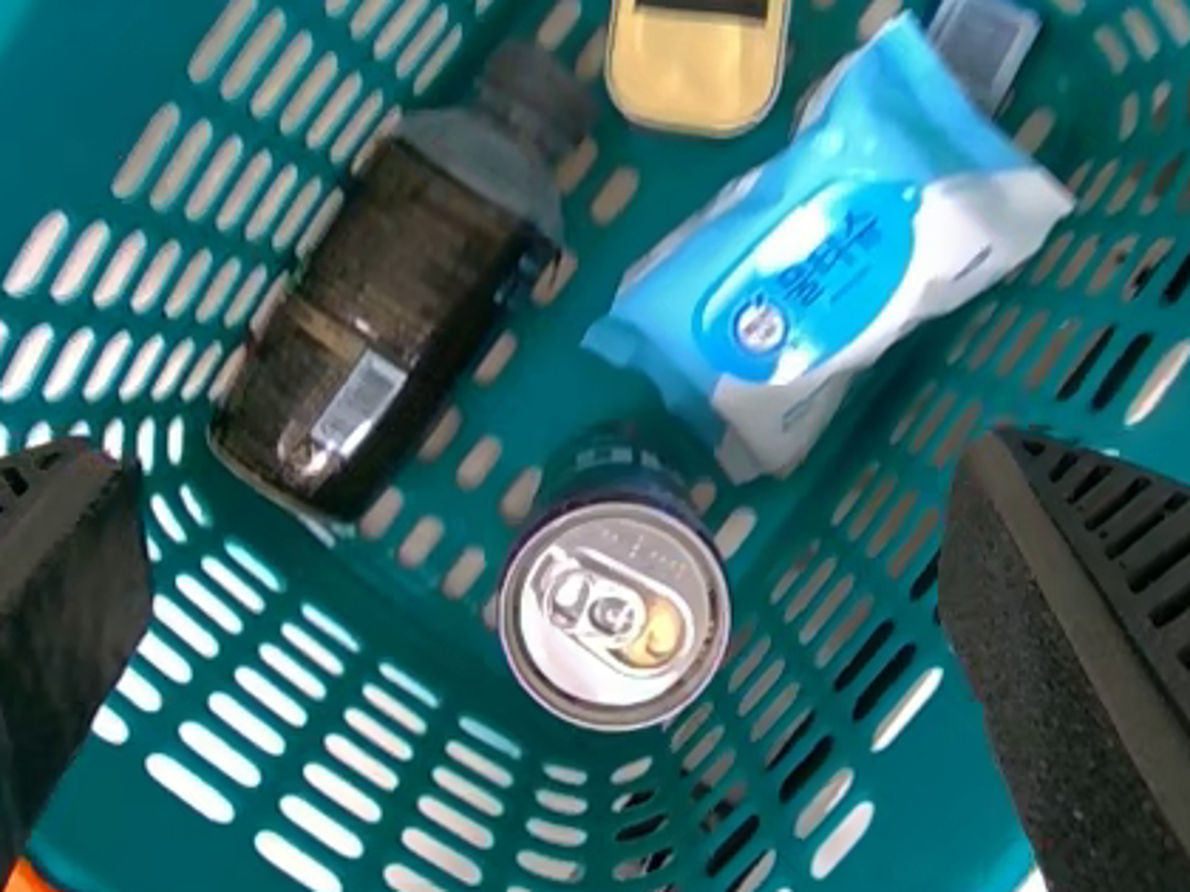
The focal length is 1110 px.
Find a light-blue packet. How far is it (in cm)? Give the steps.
Pixel: (899, 202)
Edge pixels: (665, 400), (985, 116)
Apparent size = √((985 - 665)² + (400 - 116)²) = 428 px
Physical size ≈ 14.0 cm
Distance from the camera = focal length · physical size / apparent size = 1110 · 14.0 / 428 = 36.3 cm
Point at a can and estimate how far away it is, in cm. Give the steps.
Pixel: (610, 604)
Edge pixels: (520, 540), (725, 629)
Apparent size = √((725 - 520)² + (629 - 540)²) = 223 px
Physical size ≈ 5.3 cm
Distance from the camera = focal length · physical size / apparent size = 1110 · 5.3 / 223 = 26.4 cm
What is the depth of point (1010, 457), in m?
0.110
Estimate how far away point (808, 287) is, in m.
0.346
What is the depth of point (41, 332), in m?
0.273
